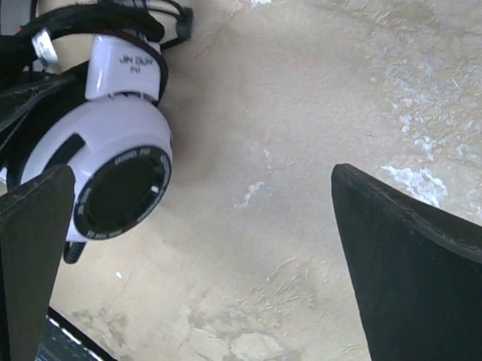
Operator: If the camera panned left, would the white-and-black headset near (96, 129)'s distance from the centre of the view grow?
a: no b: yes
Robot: a
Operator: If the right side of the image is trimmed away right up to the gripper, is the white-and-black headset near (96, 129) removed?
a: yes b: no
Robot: b
